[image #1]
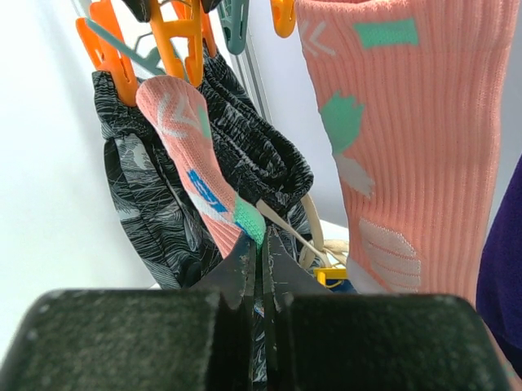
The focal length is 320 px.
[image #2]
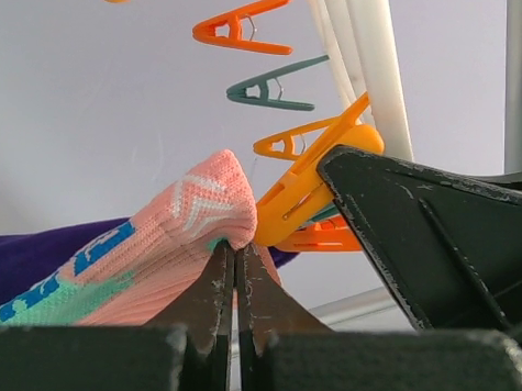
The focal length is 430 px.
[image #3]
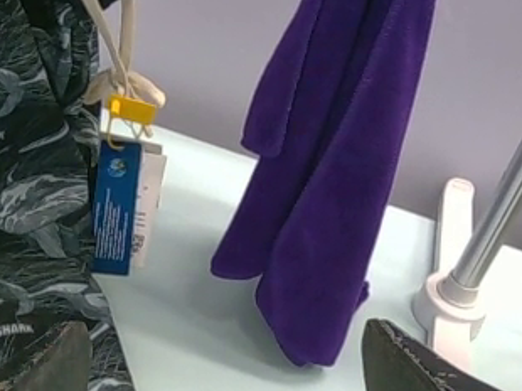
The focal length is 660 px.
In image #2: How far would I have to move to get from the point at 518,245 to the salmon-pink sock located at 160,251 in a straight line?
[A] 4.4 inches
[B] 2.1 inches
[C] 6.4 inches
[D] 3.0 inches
[A] 4.4 inches
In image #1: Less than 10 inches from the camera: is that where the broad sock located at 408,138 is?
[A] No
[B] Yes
[B] Yes
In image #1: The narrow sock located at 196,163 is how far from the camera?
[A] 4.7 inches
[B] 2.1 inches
[A] 4.7 inches
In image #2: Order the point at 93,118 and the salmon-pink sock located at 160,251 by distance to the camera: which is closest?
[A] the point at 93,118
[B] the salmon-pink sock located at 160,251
[B] the salmon-pink sock located at 160,251
